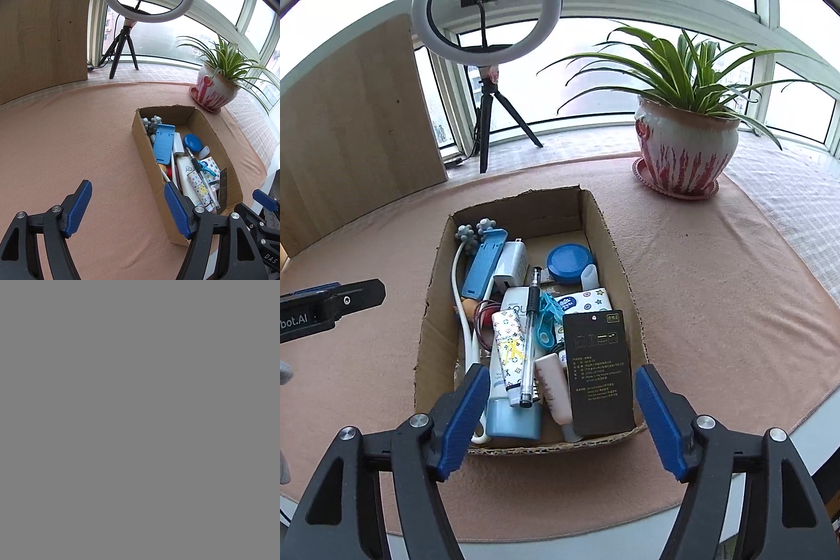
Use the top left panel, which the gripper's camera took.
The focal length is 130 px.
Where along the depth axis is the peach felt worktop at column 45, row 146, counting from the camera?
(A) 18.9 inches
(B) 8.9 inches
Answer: B
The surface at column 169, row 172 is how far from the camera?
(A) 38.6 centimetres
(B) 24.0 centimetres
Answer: B
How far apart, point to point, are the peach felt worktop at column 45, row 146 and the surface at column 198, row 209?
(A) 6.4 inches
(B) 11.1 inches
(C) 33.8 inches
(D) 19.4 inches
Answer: B
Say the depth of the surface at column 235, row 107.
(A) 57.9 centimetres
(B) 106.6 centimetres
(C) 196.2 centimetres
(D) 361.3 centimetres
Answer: A
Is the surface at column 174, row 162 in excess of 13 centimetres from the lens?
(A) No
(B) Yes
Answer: B
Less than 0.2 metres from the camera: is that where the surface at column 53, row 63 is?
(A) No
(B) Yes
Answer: A
